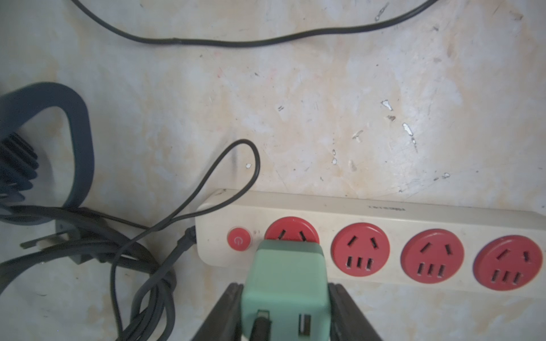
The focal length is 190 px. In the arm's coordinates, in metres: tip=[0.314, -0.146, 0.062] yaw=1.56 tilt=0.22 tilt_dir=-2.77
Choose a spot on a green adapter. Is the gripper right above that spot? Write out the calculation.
Green adapter: pixel (284, 274)
Going straight down, the gripper lands at: (279, 287)
Offset right in the picture ≈ 0.003 m
Offset up in the picture ≈ 0.011 m
Picture right, in the arm's axes = (cos(yaw), sin(yaw)) = (cos(1.56), sin(1.56)) = (0.011, 1.000)
Picture up, in the arm's axes = (-sin(yaw), cos(yaw)) = (-1.000, 0.011)
Move = offset right × picture right + offset up × picture up = 0.003 × (0.011, 1.000) + 0.011 × (-1.000, 0.011) = (-0.011, 0.003) m
Target = tip + move = (0.314, -0.146) + (-0.011, 0.003) = (0.303, -0.143) m
Length of the move = √((-0.011)² + 0.003²) = 0.011 m
Lined up (within 0.02 m)? 0.011 < 0.02, so yes
